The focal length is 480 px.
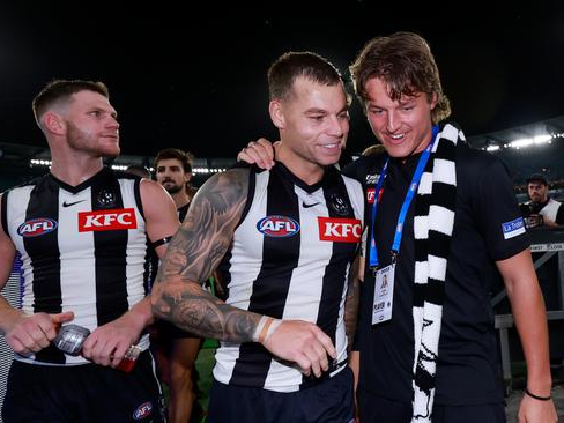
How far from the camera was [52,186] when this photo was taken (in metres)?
2.24

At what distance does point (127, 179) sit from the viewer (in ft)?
7.50

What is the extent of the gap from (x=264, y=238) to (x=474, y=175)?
809 mm

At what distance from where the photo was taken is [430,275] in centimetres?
170

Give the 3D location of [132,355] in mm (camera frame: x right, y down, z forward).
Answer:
(-577, 555, 1829)

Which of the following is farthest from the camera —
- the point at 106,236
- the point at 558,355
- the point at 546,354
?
the point at 558,355

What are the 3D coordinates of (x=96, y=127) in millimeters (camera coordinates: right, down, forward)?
(-899, -406, 2298)

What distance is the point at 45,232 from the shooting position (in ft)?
6.77

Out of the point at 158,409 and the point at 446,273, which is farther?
the point at 158,409

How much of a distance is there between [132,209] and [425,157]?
1.30 meters

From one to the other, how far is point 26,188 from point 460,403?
2086 millimetres

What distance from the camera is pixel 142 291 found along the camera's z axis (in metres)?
2.18

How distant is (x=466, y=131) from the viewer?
102 ft

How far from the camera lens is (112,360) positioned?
1.76 m

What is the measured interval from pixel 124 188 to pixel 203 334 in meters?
1.01

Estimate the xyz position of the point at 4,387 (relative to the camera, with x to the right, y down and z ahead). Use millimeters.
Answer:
(-1601, 1015, 2727)

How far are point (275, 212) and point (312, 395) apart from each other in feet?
2.24

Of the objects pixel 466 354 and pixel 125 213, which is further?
pixel 125 213

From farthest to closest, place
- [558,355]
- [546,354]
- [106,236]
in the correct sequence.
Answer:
[558,355], [106,236], [546,354]

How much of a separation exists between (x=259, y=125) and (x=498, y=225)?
27.5 metres

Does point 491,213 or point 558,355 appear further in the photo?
point 558,355

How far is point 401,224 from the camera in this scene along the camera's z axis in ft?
5.96

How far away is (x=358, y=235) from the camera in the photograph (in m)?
1.92
